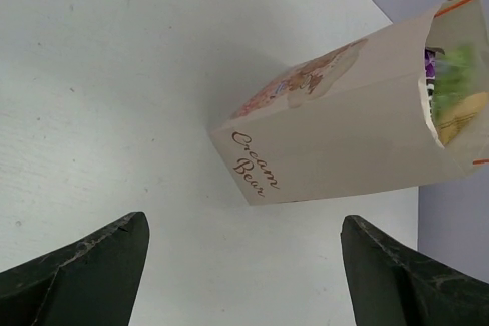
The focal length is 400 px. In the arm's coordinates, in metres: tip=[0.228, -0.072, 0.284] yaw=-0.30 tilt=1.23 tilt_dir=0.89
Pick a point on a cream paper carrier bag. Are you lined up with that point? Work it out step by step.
Cream paper carrier bag: at (341, 126)
Where the gripper would land if lowered straight down: (26, 237)
Error right in the image: about 0.198 m
Error up in the image: about 0.102 m
Image right, in the arm's axes = (cos(yaw), sin(yaw)) = (cos(-0.30), sin(-0.30)) = (0.955, -0.296)
Image up, in the arm's axes = (-sin(yaw), cos(yaw)) = (0.296, 0.955)
Move = error right * image right + error up * image up = 0.198 * (0.955, -0.296) + 0.102 * (0.296, 0.955) = (0.219, 0.039) m
New position = tip + move = (0.228, -0.072) + (0.219, 0.039) = (0.447, -0.033) m
Distance to move = sqrt(0.219^2 + 0.039^2) = 0.222 m
Lined up (within 0.02 m)? 0.222 >= 0.02, so no
